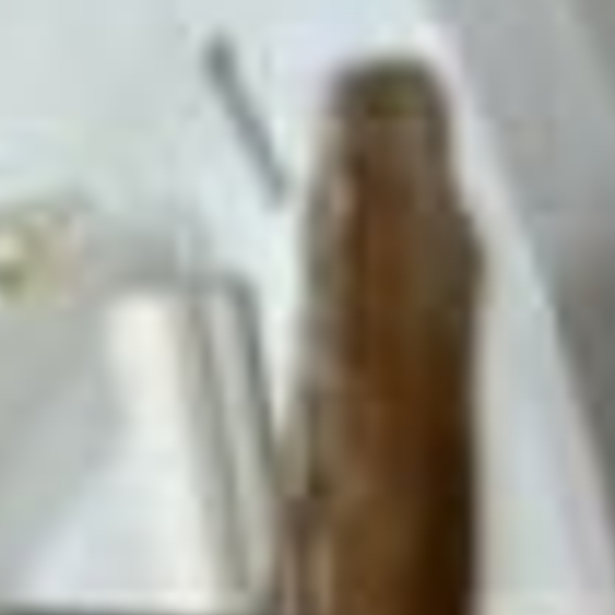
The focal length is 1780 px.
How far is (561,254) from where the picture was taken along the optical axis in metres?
0.12

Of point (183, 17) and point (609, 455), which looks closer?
point (609, 455)

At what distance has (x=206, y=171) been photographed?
162mm

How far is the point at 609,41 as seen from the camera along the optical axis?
0.12m

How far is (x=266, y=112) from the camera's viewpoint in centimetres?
15.4

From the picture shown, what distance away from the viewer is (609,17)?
123mm

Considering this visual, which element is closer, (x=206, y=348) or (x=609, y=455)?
(x=609, y=455)

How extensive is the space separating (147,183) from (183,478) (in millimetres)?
29

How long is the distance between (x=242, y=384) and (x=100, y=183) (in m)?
0.03

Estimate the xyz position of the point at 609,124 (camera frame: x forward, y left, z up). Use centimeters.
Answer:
(12.1, -2.0, 1.2)

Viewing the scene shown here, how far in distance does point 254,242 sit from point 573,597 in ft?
0.16

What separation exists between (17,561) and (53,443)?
23mm

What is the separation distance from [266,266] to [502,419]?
3.5 cm

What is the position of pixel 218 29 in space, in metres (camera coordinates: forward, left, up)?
(0.156, 0.008, 0.023)

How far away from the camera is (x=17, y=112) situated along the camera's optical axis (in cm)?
18.6

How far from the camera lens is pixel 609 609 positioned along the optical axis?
11.7cm

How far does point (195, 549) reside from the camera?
0.16 metres

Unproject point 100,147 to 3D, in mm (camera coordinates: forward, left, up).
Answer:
(175, 20, 15)

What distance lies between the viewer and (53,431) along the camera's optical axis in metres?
0.18

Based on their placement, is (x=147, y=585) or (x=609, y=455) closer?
(x=609, y=455)
